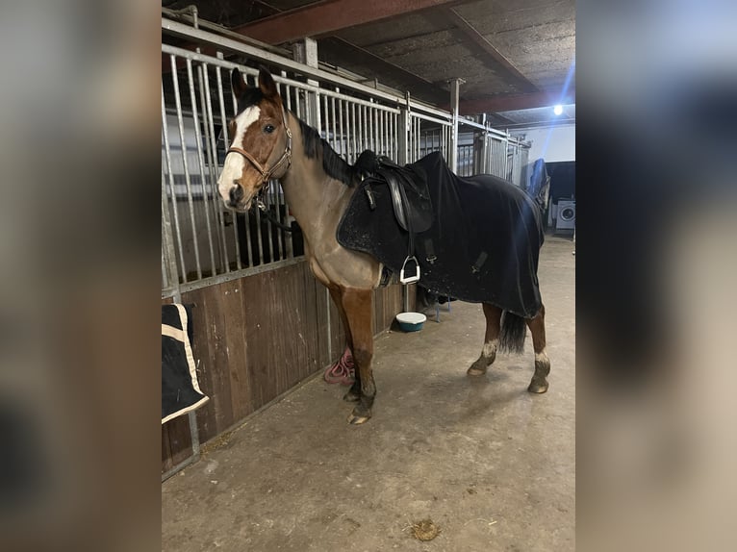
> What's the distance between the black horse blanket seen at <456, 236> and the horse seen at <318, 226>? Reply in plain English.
The distance of the black horse blanket seen at <456, 236> from the horse seen at <318, 226> is about 0.92 meters.
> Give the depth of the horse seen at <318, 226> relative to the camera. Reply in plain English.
The range from the camera to the horse seen at <318, 226> is 3.21 meters.
